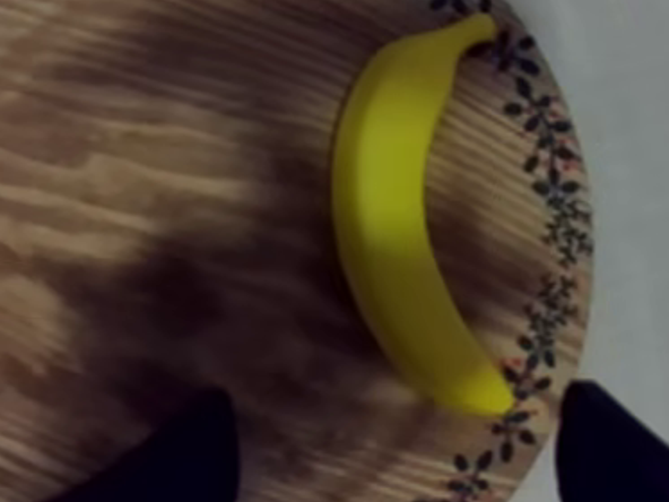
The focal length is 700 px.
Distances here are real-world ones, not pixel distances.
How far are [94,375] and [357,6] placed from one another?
165 mm

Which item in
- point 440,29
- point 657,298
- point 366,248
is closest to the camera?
point 366,248

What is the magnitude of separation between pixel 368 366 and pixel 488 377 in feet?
0.148

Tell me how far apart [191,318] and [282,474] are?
6.7 cm

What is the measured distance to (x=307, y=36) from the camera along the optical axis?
24.6 centimetres

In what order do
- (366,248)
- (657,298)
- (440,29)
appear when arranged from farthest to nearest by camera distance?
1. (657,298)
2. (440,29)
3. (366,248)

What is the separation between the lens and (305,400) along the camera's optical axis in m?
0.253

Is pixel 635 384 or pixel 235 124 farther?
pixel 635 384

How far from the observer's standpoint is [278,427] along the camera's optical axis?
25.2 cm

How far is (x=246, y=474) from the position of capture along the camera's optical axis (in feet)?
0.822

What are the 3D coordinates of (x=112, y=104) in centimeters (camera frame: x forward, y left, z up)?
(23.8, 8.1, 5.2)

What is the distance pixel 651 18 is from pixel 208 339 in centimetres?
22.7

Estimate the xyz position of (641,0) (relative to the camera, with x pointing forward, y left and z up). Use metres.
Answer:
(0.268, -0.131, 0.110)

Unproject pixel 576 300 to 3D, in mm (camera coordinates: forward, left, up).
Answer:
(258, -93, -19)

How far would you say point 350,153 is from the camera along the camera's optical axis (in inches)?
8.95

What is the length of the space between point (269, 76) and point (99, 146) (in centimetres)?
6.6

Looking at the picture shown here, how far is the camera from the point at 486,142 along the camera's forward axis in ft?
0.832

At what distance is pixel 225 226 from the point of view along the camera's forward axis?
0.809 feet

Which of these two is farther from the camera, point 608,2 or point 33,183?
point 608,2

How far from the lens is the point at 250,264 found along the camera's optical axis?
248 millimetres

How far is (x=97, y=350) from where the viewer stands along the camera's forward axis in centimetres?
24.1

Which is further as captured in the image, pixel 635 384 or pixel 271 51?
pixel 635 384
